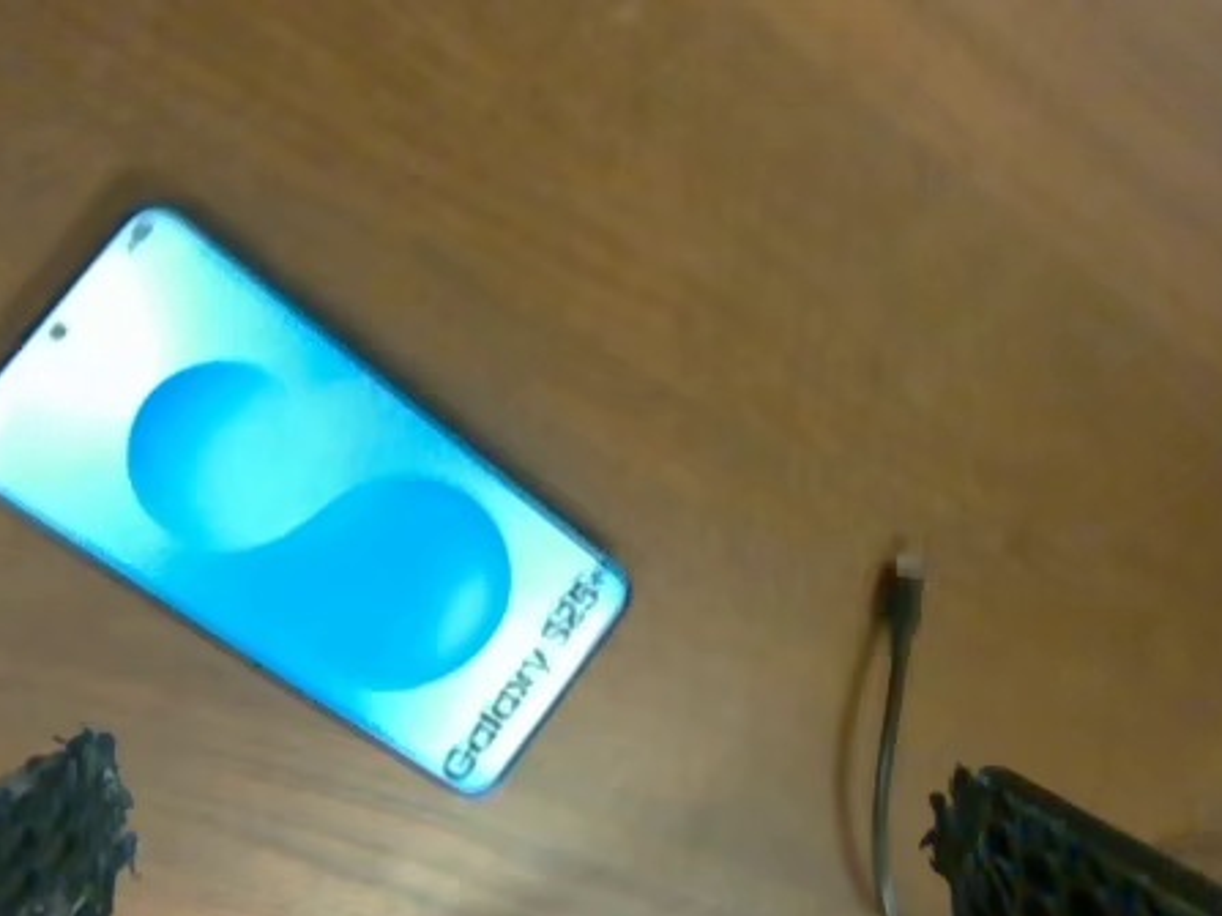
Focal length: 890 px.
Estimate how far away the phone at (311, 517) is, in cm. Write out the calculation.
Actual span ≈ 15.9 cm
Edges: (42, 321), (559, 697)
Span in pixels = √((559 − 42)² + (697 − 321)²) = 639 px
Depth = focal length × actual span ÷ span in pixels = 890 × 15.9 ÷ 639 = 22.1 cm
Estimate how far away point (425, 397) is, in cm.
23.7
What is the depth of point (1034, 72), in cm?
30.6
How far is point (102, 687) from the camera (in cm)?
21.4
